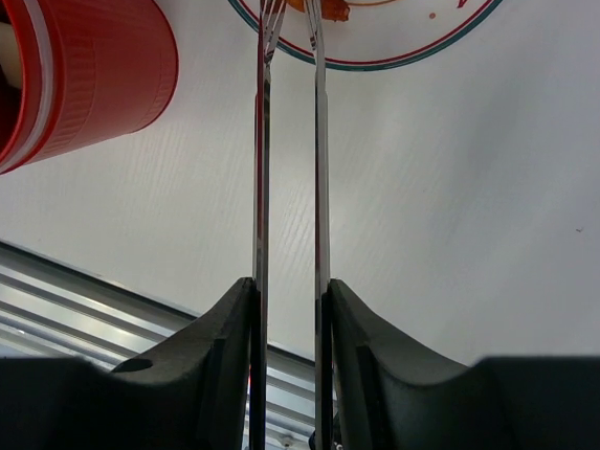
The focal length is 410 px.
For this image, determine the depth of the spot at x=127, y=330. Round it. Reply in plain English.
Estimated at 15 inches.
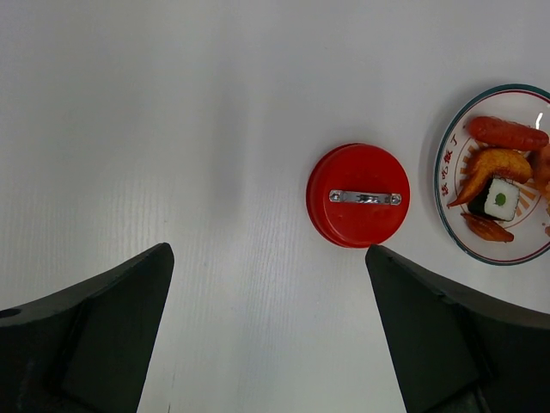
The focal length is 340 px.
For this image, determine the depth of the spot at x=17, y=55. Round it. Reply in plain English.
Estimated at 11 inches.
